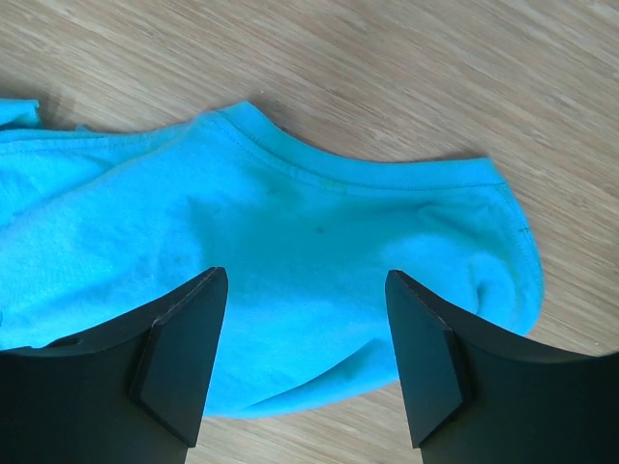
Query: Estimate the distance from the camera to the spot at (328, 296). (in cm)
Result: 21.3
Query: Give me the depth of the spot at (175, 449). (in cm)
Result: 9.6
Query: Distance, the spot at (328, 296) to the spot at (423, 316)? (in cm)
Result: 11.5
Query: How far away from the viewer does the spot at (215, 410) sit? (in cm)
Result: 23.9
